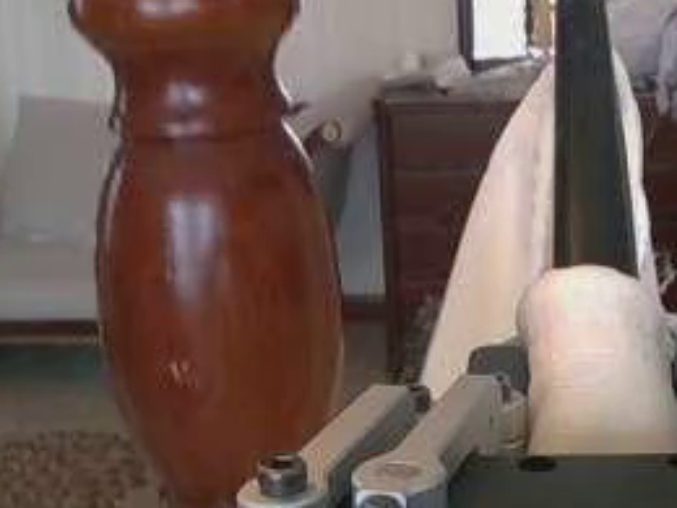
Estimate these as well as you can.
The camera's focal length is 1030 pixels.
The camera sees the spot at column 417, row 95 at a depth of 3162 millimetres.
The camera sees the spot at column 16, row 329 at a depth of 3247 millimetres.
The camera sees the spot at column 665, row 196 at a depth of 3041 millimetres.
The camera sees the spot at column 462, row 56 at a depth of 3456 millimetres.
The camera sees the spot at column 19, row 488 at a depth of 2843 millimetres.
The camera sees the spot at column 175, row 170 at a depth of 350 millimetres.
